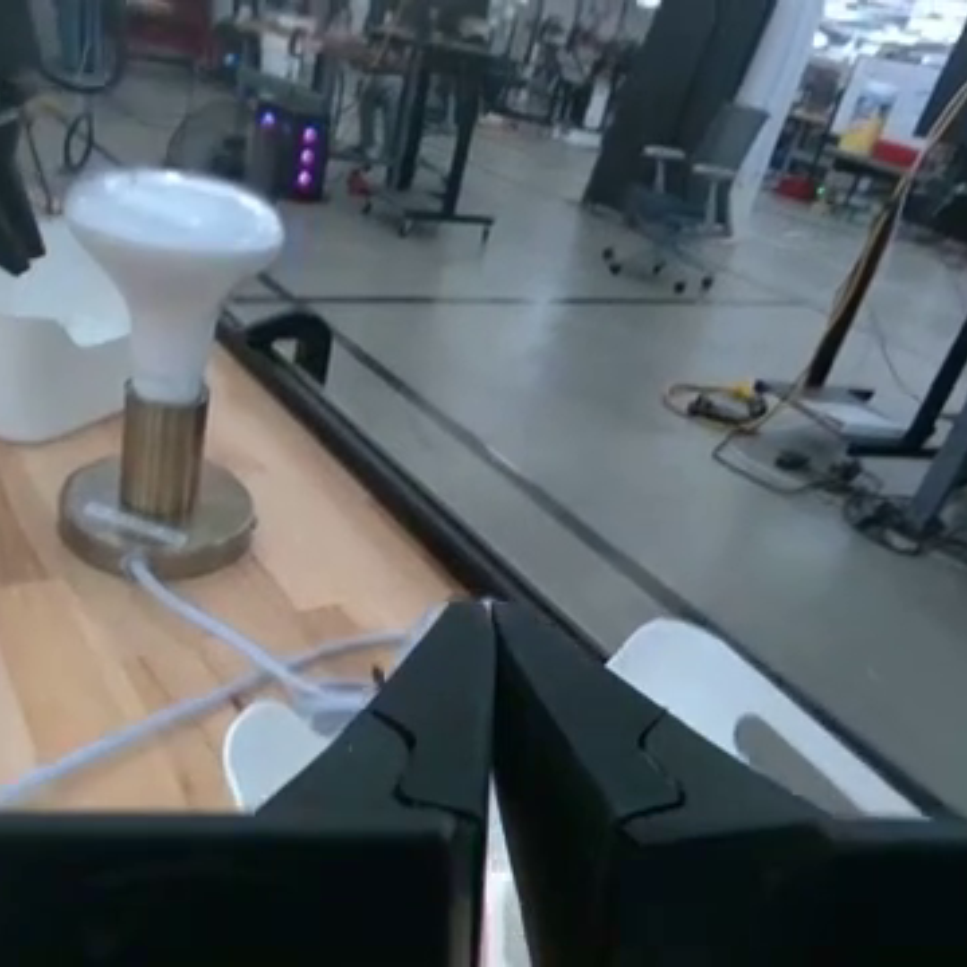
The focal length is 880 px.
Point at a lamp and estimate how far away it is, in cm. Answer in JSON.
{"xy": [175, 229], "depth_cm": 35.6}
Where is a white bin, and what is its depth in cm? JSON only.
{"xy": [4, 345], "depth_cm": 46.7}
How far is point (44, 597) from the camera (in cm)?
39.2
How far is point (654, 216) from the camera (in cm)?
510.1
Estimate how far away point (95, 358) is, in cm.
51.0
